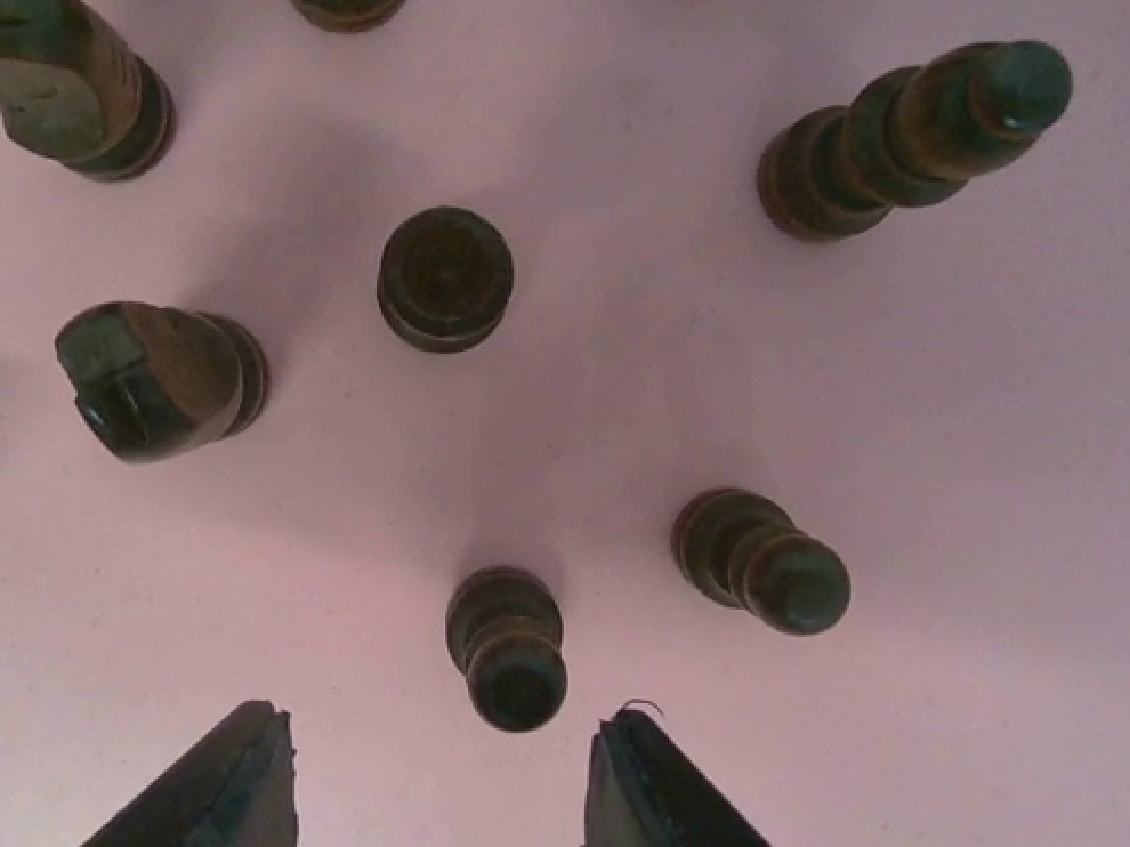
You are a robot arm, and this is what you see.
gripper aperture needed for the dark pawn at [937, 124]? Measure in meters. 0.014m.
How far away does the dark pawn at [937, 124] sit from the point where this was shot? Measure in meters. 0.084m.
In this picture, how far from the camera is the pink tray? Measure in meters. 0.122m.
